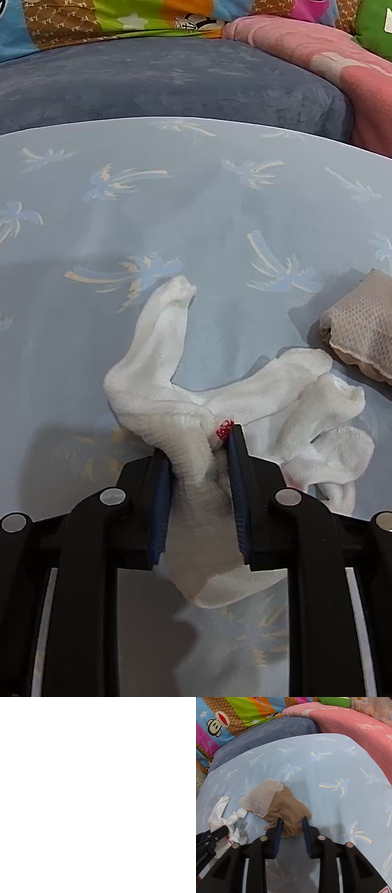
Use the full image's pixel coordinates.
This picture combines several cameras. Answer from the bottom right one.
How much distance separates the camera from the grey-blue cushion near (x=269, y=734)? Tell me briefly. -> The grey-blue cushion near (x=269, y=734) sits 15.7 in from the camera.
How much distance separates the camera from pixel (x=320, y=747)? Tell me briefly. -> Pixel (x=320, y=747) sits 8.2 in from the camera.
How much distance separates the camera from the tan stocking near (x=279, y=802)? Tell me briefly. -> The tan stocking near (x=279, y=802) sits 4.5 in from the camera.
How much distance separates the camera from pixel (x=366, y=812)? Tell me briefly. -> Pixel (x=366, y=812) sits 4.4 in from the camera.
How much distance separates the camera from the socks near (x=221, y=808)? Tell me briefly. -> The socks near (x=221, y=808) sits 6.4 in from the camera.
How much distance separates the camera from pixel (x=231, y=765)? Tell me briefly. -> Pixel (x=231, y=765) sits 10.5 in from the camera.
